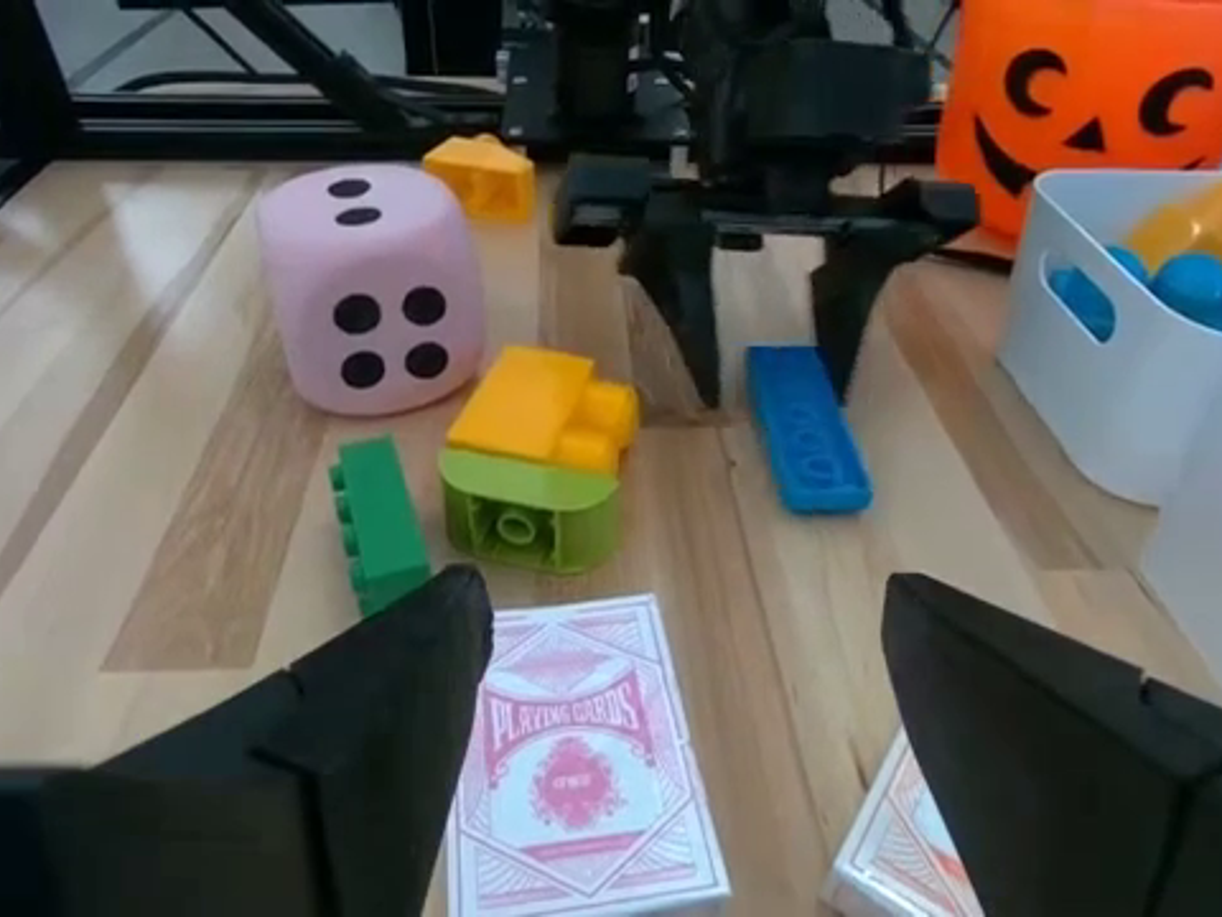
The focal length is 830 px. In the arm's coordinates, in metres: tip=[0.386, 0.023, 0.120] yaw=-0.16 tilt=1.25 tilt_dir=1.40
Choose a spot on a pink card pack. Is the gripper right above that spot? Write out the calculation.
Pink card pack: pixel (584, 831)
Where the gripper would land: below the image
Offset right in the image ~ -0.014 m
Offset up in the image ~ 0.026 m
Image right, in the arm's axes = (cos(yaw), sin(yaw)) = (cos(-0.16), sin(-0.16)) = (0.987, -0.159)
Image up, in the arm's axes = (-sin(yaw), cos(yaw)) = (0.159, 0.987)
Move = offset right * image right + offset up * image up = -0.014 * (0.987, -0.159) + 0.026 * (0.159, 0.987) = (-0.010, 0.028) m
Target = tip + move = (0.386, 0.023) + (-0.010, 0.028) = (0.376, 0.051) m
Length of the move = sqrt((-0.010)**2 + 0.028**2) = 0.030 m
Lined up (within 0.02 m)? 0.030 >= 0.02, so no
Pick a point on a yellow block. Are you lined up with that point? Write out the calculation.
Yellow block: pixel (543, 416)
Where the gripper would land: below the image
Offset right in the image ~ -0.033 m
Offset up in the image ~ 0.171 m
Image right, in the arm's axes = (cos(yaw), sin(yaw)) = (cos(-0.16), sin(-0.16)) = (0.987, -0.159)
Image up, in the arm's axes = (-sin(yaw), cos(yaw)) = (0.159, 0.987)
Move = offset right * image right + offset up * image up = -0.033 * (0.987, -0.159) + 0.171 * (0.159, 0.987) = (-0.005, 0.174) m
Target = tip + move = (0.386, 0.023) + (-0.005, 0.174) = (0.381, 0.197) m
Length of the move = sqrt((-0.005)**2 + 0.174**2) = 0.174 m
Lined up (within 0.02 m)? 0.174 >= 0.02, so no
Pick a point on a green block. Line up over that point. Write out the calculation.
Green block: pixel (533, 513)
Where the gripper would land: below the image
Offset right in the image ~ -0.033 m
Offset up in the image ~ 0.131 m
Image right, in the arm's axes = (cos(yaw), sin(yaw)) = (cos(-0.16), sin(-0.16)) = (0.987, -0.159)
Image up, in the arm's axes = (-sin(yaw), cos(yaw)) = (0.159, 0.987)
Move = offset right * image right + offset up * image up = -0.033 * (0.987, -0.159) + 0.131 * (0.159, 0.987) = (-0.012, 0.135) m
Target = tip + move = (0.386, 0.023) + (-0.012, 0.135) = (0.374, 0.158) m
Length of the move = sqrt((-0.012)**2 + 0.135**2) = 0.136 m
Lined up before moving (within 0.02 m)? 0.136 >= 0.02, so no
